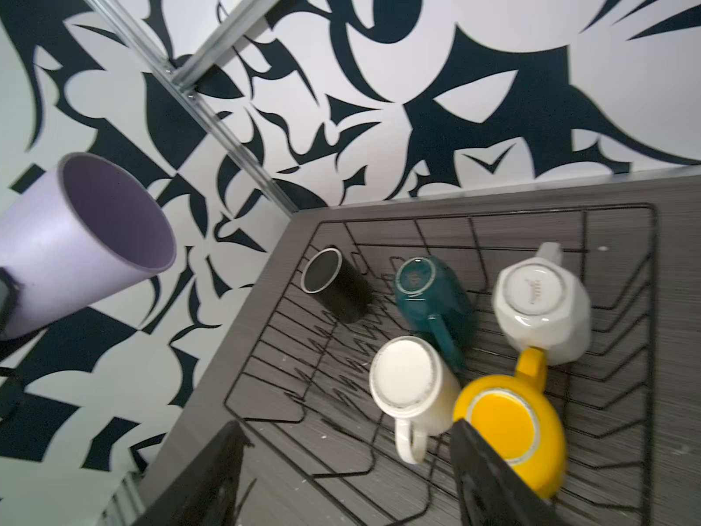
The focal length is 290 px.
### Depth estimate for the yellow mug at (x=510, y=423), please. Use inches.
Around 9.0 inches.

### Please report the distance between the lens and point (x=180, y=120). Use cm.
That's 71.4 centimeters.

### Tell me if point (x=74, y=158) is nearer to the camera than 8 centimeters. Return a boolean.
False

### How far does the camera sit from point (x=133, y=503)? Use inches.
Estimated at 22.8 inches.

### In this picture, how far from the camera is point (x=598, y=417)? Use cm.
Its depth is about 29.5 centimeters.

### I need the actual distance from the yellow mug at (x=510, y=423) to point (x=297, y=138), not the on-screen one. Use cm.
About 65.3 centimeters.

